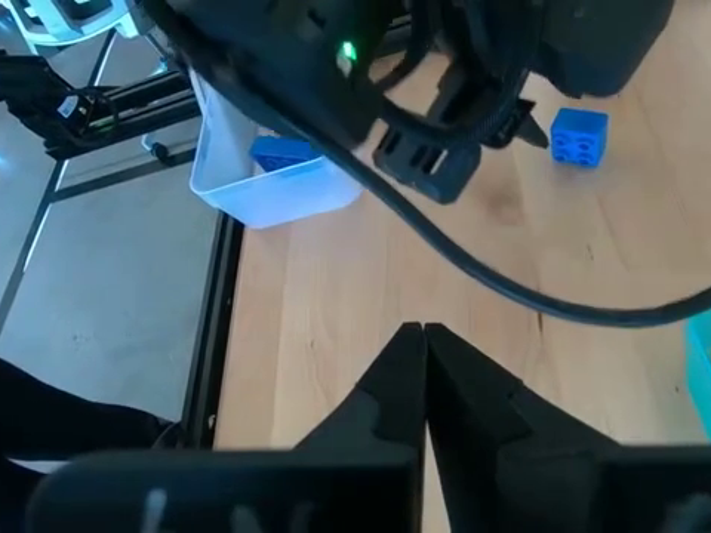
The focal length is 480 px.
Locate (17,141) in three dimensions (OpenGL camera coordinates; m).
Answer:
(-1.643, 0.608, -2.386)

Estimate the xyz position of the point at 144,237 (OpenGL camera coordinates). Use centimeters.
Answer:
(-72.5, 10.0, -168.4)

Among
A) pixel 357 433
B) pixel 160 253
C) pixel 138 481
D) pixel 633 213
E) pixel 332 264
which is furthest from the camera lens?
pixel 160 253

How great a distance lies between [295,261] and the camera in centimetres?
39.6

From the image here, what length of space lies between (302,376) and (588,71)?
256 millimetres

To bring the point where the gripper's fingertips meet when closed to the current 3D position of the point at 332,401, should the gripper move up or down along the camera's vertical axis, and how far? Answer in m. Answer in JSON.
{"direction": "down", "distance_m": 0.073}

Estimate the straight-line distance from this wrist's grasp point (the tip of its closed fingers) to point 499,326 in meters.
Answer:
0.211

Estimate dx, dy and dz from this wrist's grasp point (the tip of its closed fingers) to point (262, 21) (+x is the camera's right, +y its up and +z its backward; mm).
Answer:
(-42, 89, -31)

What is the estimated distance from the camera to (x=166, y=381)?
4.415 ft

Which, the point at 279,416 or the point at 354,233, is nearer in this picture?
the point at 279,416

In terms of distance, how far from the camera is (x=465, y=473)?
75 mm

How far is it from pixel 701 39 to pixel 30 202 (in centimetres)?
238.7

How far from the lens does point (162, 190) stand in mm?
1768

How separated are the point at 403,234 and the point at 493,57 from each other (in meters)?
0.169

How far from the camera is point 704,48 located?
1.112 feet

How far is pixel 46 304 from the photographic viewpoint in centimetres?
171.0

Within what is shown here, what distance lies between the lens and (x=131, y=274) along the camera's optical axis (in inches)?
63.69

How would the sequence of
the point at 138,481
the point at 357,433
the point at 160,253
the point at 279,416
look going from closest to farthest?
the point at 138,481 < the point at 357,433 < the point at 279,416 < the point at 160,253

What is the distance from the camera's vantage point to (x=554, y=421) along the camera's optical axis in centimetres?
6.2

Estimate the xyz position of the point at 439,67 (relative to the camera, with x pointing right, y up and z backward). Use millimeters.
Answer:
(76, 182, -435)

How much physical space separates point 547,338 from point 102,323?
61.86 inches

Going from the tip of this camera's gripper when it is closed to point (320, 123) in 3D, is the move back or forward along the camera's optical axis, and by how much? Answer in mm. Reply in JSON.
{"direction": "forward", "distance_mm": 55}

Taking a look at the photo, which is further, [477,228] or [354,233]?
[354,233]

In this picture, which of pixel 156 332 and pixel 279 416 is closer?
pixel 279 416

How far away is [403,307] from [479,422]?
27.2cm

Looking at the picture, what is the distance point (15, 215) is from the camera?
2.076m

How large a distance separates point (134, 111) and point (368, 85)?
1.622ft
